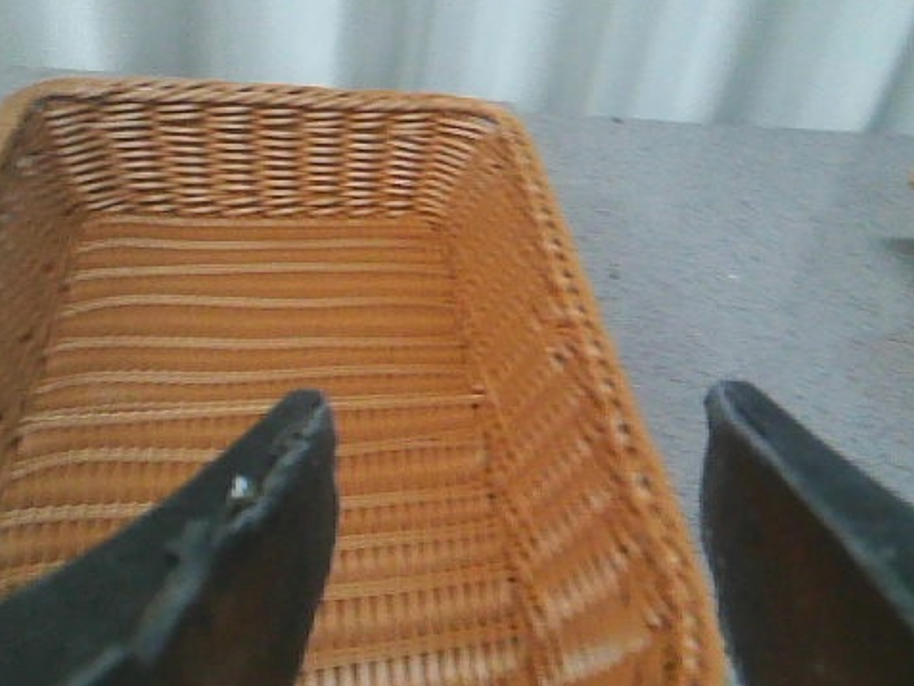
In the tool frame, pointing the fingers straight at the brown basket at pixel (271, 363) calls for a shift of 9.6 centimetres left and 11.3 centimetres down.
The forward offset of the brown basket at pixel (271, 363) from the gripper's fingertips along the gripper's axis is 24.2 centimetres.
